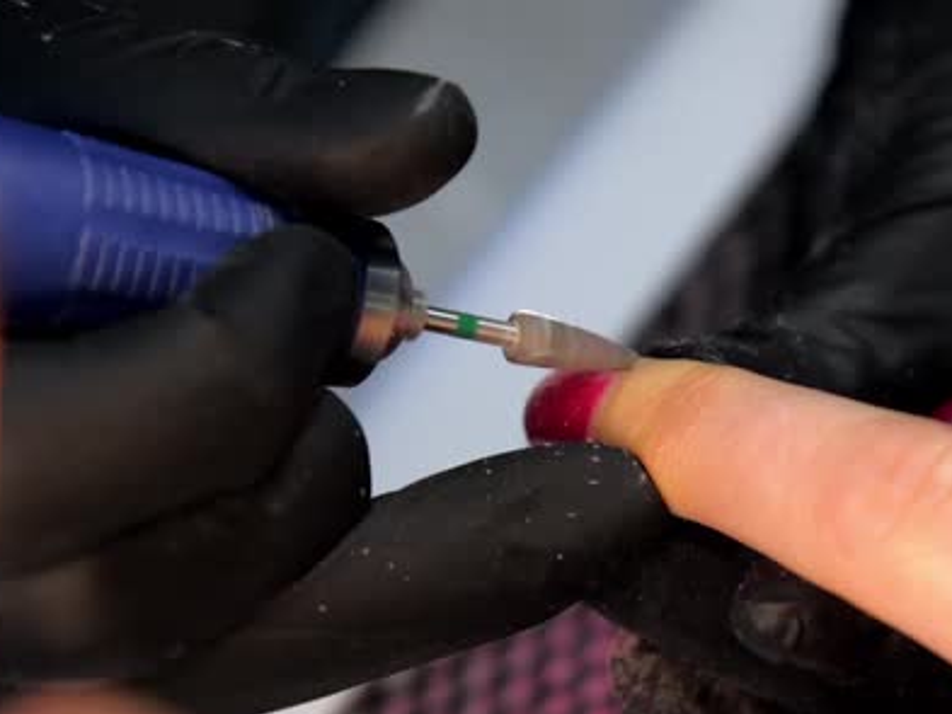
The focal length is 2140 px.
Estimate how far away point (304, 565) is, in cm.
24.0
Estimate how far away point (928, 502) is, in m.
0.232
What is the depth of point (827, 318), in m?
0.314
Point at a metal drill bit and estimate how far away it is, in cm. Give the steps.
Position in the image: (534, 340)
Opposite edges: (427, 318), (635, 359)
Span in the image = √((635 - 427)² + (359 - 318)²) = 212 px
Real span ≈ 2.6 cm
Distance = focal length × real span / span in the image = 2140 × 2.6 / 212 = 26.2 cm
